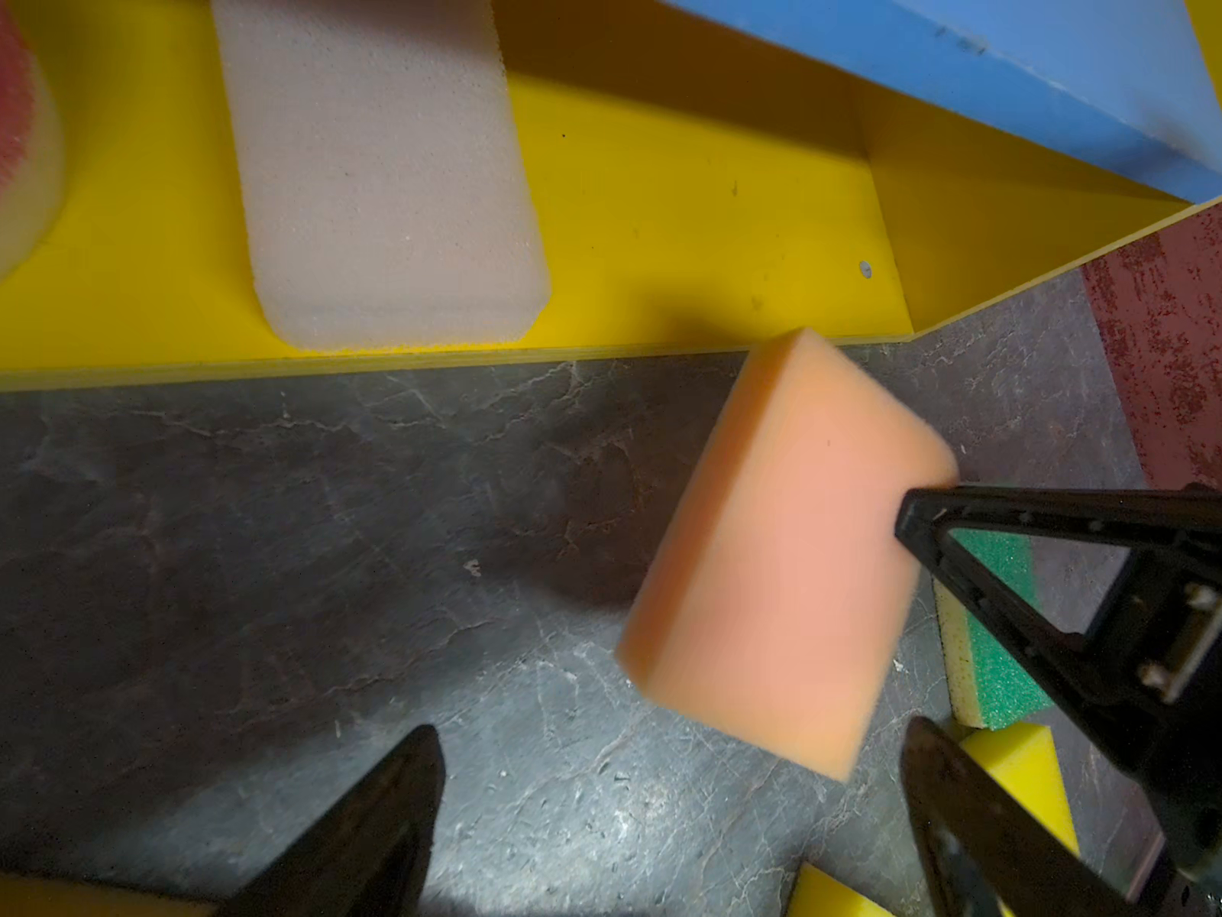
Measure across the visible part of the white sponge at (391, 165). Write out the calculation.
Actual size ≈ 7.1 cm
Endpoints: (242, 188), (519, 146)
Size in the image = √((519 - 242)² + (188 - 146)²) = 280 px
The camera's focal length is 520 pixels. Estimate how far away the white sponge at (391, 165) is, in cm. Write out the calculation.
Depth = focal length · actual size / size in the image = 520 · 7.1 / 280 = 13.2 cm
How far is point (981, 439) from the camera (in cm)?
33.6
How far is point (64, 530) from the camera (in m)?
0.121
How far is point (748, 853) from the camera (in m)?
0.195
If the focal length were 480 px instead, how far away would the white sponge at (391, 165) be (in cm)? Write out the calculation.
Depth = focal length · actual size / size in the image = 480 · 7.1 / 280 = 12.2 cm
